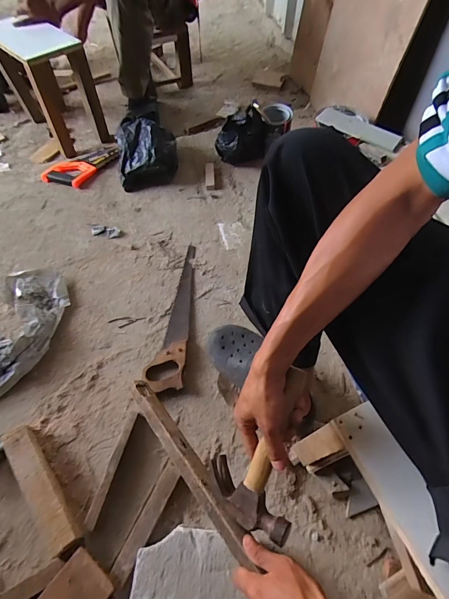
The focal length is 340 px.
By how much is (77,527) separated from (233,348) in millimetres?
432

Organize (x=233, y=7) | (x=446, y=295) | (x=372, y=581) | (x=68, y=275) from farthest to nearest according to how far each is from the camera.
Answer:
(x=233, y=7), (x=68, y=275), (x=372, y=581), (x=446, y=295)

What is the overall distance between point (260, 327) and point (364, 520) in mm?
396

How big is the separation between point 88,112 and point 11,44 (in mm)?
260

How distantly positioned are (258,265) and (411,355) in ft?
0.895

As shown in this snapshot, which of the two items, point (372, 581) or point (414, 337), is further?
point (372, 581)

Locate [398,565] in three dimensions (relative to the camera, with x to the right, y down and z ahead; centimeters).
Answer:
(29.2, 44.6, 57.6)

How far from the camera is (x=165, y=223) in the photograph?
994 mm

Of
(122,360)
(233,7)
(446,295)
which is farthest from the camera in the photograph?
(233,7)

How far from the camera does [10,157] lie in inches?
46.34

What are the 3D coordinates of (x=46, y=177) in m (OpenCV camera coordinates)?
(-0.544, -0.372, 1.051)

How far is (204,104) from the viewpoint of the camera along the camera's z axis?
134.9 cm

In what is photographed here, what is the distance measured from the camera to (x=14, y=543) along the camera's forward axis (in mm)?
614

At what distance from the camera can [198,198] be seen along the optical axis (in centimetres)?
104.2

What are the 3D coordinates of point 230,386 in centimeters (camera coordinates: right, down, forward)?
(1.3, 18.6, 74.1)

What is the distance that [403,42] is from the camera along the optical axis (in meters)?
0.872

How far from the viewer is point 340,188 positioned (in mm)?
422

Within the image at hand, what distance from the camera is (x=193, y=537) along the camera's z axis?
21.95 inches

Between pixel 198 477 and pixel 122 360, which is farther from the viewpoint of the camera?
pixel 122 360

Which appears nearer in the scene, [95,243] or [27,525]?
[27,525]

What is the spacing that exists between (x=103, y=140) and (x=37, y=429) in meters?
0.962

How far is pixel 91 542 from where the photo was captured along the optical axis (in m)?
0.613

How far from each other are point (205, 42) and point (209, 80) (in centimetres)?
20.6
